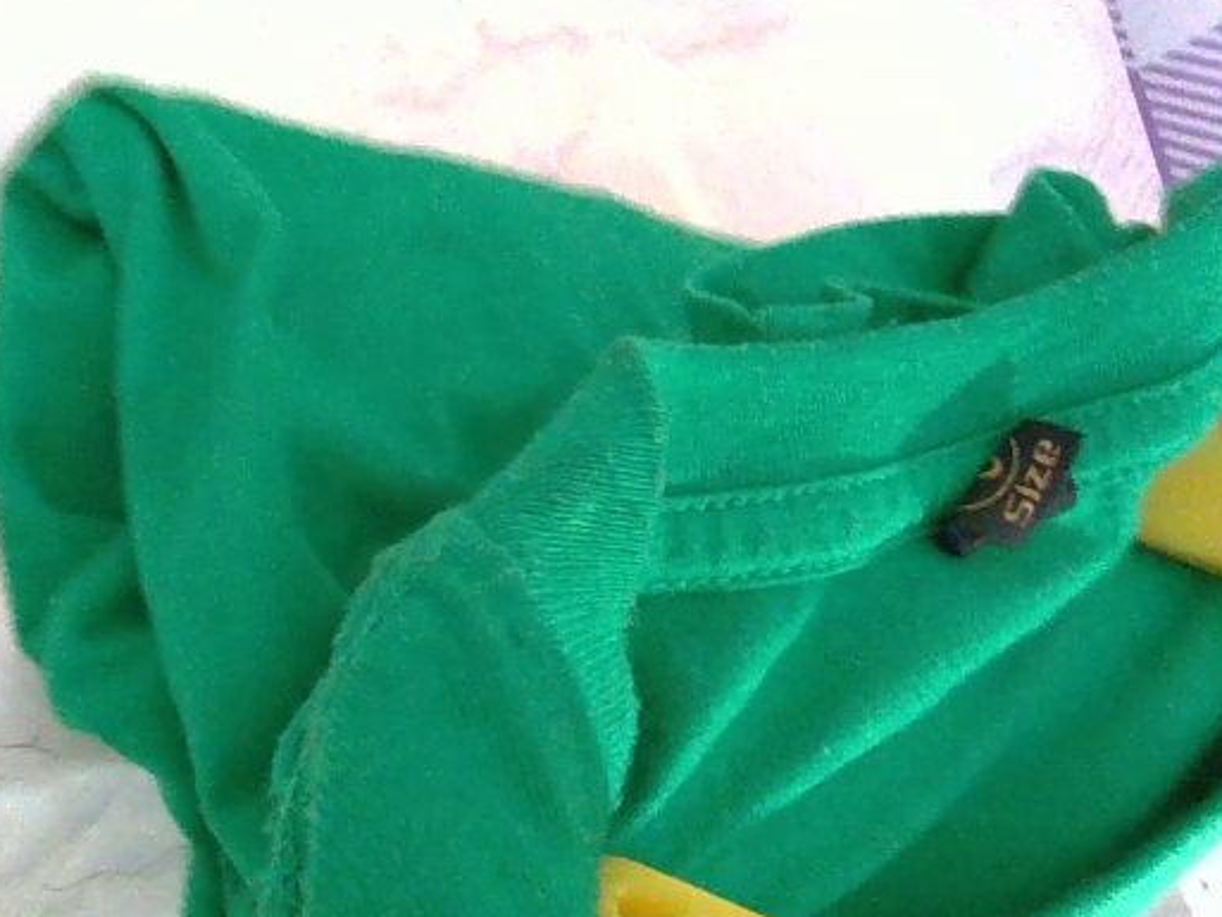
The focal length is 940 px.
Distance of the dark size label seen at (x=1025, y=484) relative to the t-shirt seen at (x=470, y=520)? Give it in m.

0.070

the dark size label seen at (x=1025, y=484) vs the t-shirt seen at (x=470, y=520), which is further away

dark size label

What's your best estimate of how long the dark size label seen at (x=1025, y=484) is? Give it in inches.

0.7

